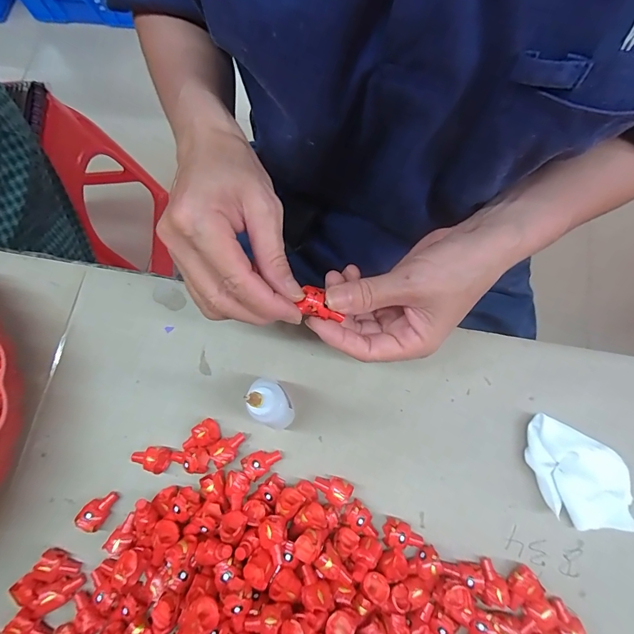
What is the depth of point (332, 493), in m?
0.248
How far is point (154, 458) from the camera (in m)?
0.256
